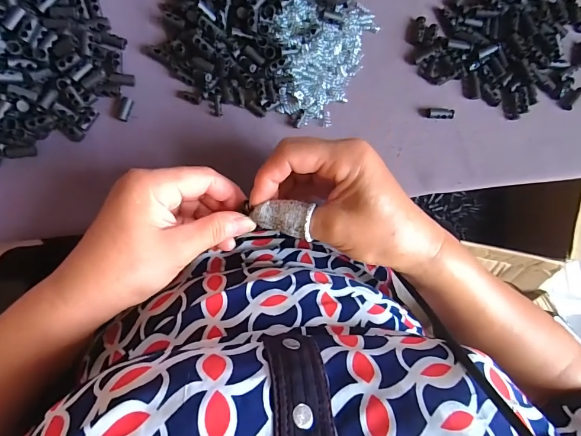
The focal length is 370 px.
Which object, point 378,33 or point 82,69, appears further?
point 378,33

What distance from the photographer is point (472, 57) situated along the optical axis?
34.2 centimetres

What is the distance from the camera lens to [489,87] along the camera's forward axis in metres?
0.347

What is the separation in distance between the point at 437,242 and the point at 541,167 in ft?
0.633

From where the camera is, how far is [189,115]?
31.5 cm

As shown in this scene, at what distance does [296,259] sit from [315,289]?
0.202ft

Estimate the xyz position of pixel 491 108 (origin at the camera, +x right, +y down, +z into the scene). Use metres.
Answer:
(0.189, -0.103, 0.352)

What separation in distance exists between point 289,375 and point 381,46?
29.0cm

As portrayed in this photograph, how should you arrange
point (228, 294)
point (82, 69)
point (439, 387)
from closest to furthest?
point (439, 387), point (228, 294), point (82, 69)

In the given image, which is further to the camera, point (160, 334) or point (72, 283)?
point (160, 334)

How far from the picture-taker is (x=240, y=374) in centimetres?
18.6

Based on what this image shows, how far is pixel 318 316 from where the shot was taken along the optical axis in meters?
0.253

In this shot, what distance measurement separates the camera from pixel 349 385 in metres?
0.191

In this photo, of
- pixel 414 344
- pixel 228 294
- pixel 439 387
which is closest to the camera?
pixel 439 387

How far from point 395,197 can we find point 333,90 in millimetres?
135

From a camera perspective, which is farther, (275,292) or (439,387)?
(275,292)

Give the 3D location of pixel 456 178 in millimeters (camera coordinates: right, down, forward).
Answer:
(154, -37, 348)

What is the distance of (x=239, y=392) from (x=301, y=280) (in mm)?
107

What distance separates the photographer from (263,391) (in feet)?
0.593

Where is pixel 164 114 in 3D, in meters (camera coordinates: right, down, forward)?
(-0.104, -0.086, 0.309)

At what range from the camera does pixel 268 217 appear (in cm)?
25.4

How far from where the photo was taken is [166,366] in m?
0.185

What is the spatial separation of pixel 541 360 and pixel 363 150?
210 mm
